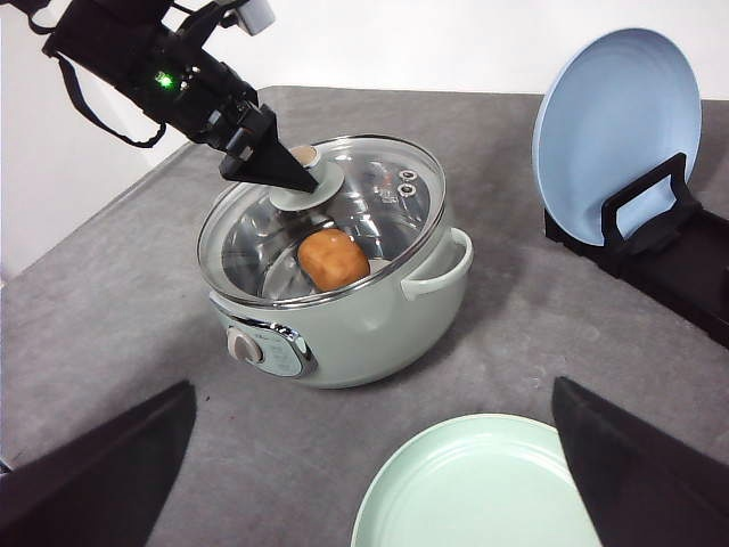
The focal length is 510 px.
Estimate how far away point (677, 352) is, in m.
0.438
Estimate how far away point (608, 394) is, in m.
0.428
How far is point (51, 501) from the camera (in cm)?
7.5
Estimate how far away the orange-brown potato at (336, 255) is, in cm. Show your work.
Physical span ≈ 6.0 cm
Opposite edges: (305, 271), (358, 245)
Span in pixels = sqrt((358 - 305)^2 + (271 - 245)^2) = 59 px
Depth = focal length * physical span / span in pixels = 510 * 6.0 / 59 = 51.9 cm
